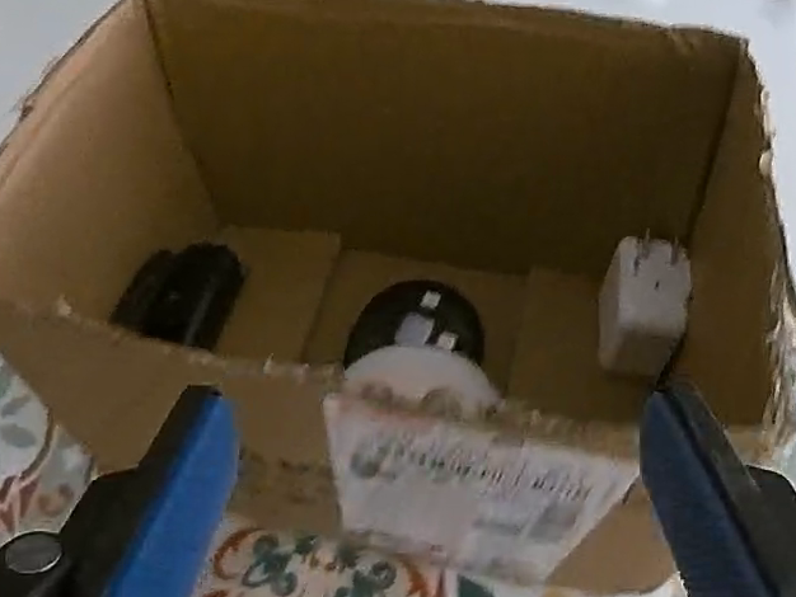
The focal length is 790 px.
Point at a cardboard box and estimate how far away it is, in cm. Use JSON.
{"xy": [359, 139], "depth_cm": 32.1}
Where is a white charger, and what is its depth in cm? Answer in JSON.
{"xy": [641, 310], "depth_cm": 29.1}
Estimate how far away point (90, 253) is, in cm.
28.0
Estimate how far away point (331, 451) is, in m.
0.20
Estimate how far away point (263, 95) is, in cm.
31.6
